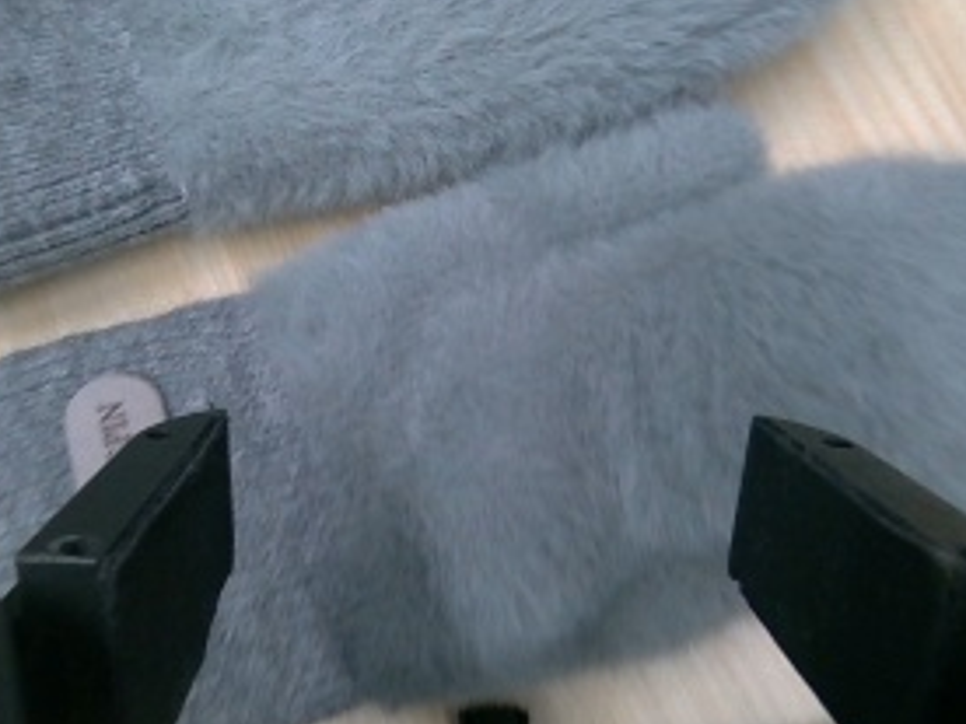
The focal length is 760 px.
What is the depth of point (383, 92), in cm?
15.4
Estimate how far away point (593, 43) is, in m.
0.156
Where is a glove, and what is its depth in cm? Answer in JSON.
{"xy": [495, 375], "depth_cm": 14.3}
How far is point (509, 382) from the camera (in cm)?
14.2
